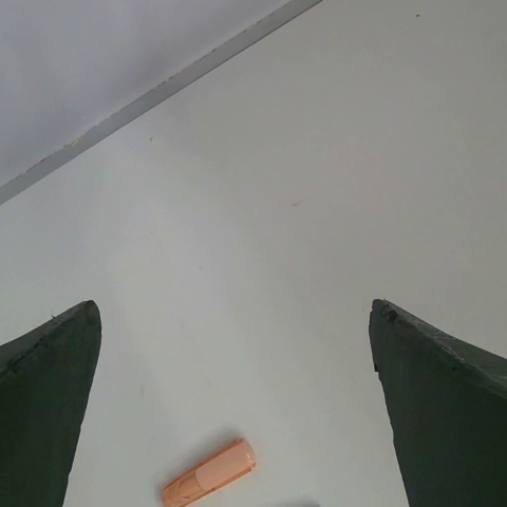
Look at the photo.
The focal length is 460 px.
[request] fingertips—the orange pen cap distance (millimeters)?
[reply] 264 mm
